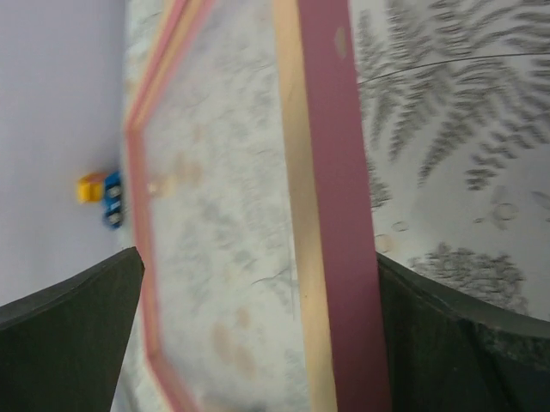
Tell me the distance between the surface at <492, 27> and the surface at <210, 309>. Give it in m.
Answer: 0.304 m
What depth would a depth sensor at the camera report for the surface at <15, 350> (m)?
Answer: 0.066 m from the camera.
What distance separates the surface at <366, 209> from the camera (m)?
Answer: It's about 0.119 m away.
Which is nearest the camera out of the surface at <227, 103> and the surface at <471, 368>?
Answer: That's the surface at <471, 368>.
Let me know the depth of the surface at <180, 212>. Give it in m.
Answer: The depth is 0.403 m.
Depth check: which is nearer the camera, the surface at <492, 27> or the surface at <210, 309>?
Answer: That's the surface at <492, 27>.
